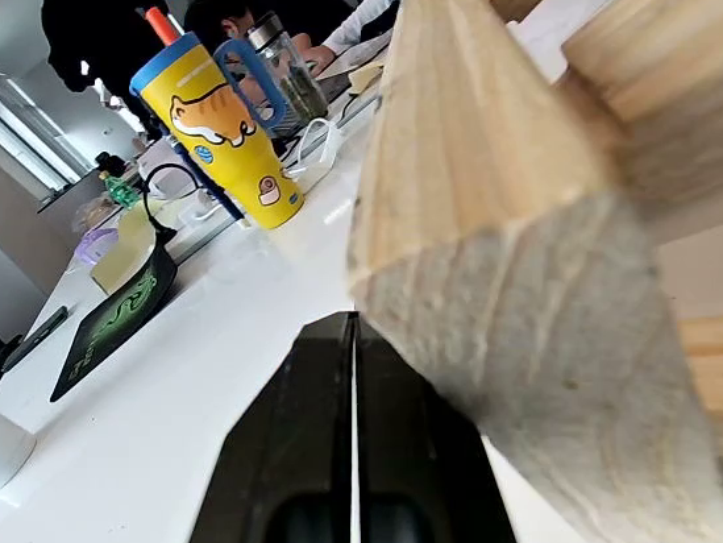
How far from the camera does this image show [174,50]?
0.403 metres

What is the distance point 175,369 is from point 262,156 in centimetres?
25.6

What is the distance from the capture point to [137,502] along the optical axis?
25.6 centimetres

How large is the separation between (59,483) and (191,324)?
0.179 metres

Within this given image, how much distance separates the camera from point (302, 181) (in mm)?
554

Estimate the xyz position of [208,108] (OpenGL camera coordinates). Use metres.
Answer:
(-0.161, 0.170, -0.427)

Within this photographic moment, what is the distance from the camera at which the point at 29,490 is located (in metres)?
0.357

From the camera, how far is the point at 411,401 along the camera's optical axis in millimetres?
64

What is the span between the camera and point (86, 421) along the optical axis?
1.317 ft

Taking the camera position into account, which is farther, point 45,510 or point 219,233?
point 219,233

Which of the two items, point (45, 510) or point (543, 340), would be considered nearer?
point (543, 340)

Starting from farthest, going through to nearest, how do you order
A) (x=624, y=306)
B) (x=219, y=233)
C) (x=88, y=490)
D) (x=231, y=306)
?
(x=219, y=233)
(x=231, y=306)
(x=88, y=490)
(x=624, y=306)

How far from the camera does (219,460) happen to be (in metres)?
0.058

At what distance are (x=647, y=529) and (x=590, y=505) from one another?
13 mm

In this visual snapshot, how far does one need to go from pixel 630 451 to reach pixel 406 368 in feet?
0.123

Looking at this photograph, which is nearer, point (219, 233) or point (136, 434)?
point (136, 434)

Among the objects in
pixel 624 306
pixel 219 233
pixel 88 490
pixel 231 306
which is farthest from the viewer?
pixel 219 233

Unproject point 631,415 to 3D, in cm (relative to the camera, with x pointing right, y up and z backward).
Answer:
(4.0, -2.2, -6.0)

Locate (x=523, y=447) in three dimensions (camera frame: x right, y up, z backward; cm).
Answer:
(2.8, -3.0, -6.8)

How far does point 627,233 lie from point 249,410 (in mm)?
58

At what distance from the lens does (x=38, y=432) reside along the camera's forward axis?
453mm

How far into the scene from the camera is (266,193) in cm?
48.4

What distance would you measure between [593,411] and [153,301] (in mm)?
588
